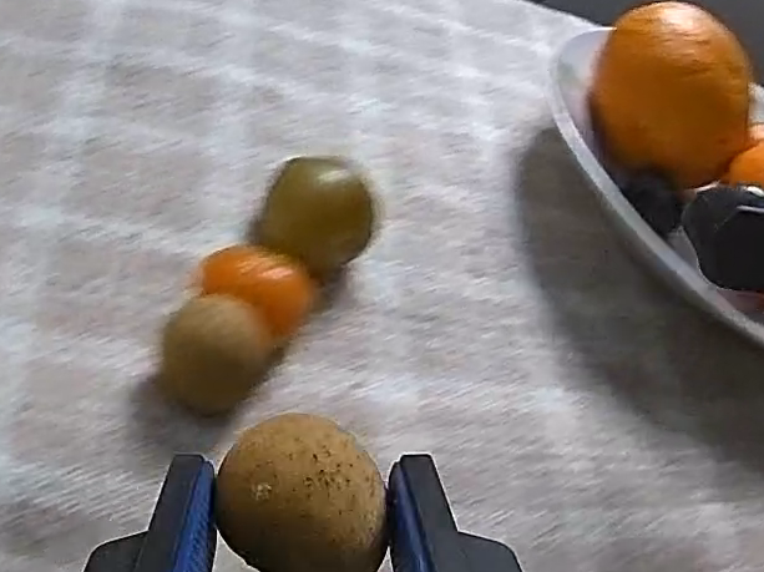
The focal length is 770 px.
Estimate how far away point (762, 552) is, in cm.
19.0
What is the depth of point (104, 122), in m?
0.227
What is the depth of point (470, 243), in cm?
24.0
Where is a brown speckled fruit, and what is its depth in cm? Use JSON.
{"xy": [300, 501], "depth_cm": 10.6}
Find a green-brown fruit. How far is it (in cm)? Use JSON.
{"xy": [320, 214], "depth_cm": 19.7}
